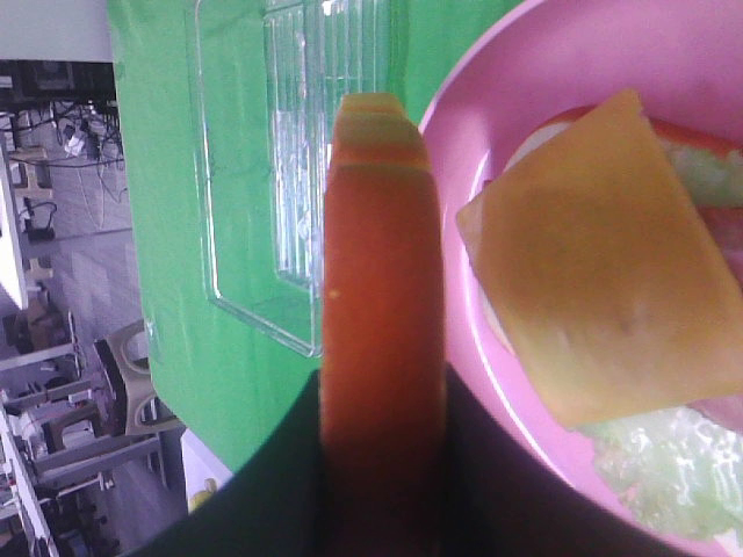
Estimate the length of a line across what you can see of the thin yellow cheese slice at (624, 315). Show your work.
Physical size: about 8.6 cm
Edge pixels: (536, 150), (672, 405)
Size in pixels = sqrt((672 - 536)^2 + (405 - 150)^2) = 289 px
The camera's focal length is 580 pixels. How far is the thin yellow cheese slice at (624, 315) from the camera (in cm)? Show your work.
Distance from the camera = focal length * physical size / size in pixels = 580 * 8.6 / 289 = 17.3 cm
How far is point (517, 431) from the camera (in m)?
0.244
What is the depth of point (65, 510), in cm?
436.0
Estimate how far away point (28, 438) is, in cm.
374.4
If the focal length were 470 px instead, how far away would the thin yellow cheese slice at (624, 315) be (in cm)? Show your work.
Distance from the camera = focal length * physical size / size in pixels = 470 * 8.6 / 289 = 14.0 cm
